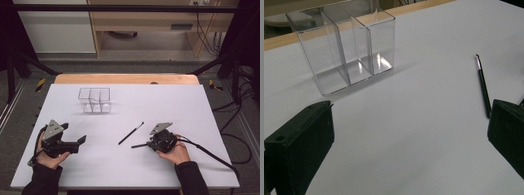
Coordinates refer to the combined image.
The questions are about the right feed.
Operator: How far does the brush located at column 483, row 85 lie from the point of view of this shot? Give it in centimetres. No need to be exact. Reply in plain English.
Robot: About 27 cm from the camera.
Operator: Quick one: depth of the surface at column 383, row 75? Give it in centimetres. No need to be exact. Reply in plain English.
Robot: About 29 cm from the camera.
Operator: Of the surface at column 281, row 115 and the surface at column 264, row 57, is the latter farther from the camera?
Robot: Yes
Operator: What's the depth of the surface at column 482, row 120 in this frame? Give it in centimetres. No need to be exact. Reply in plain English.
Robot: Looks like 23 cm.
